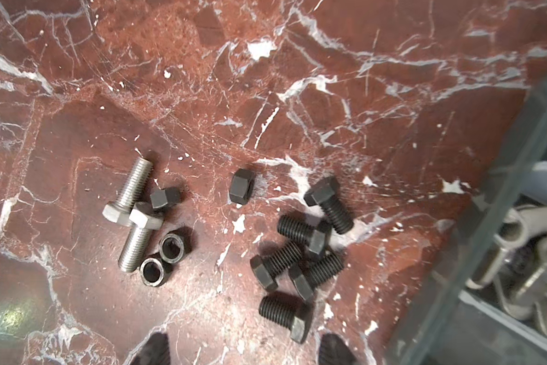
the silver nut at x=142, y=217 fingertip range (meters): 0.149
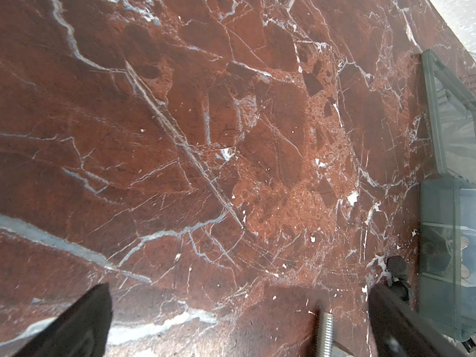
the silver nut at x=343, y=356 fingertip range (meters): 0.206
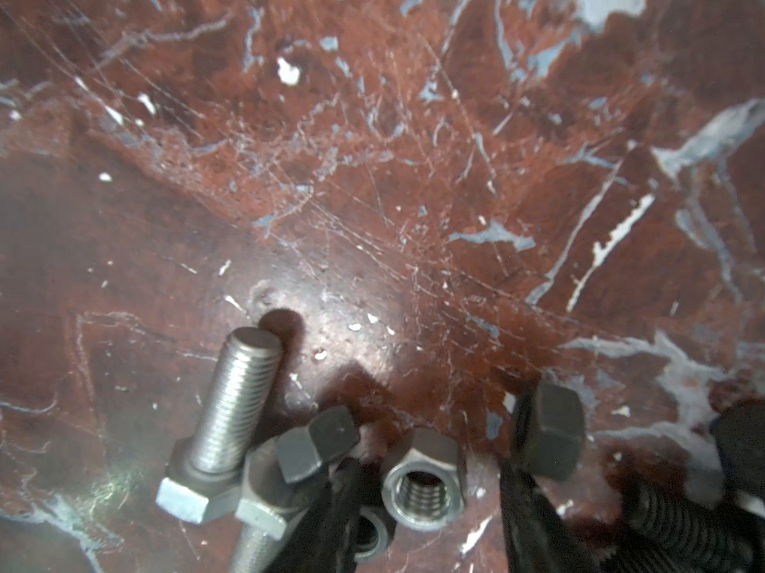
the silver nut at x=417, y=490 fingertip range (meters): 0.010
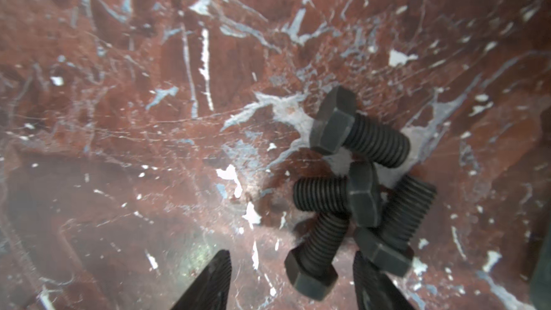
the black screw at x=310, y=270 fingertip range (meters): 0.010
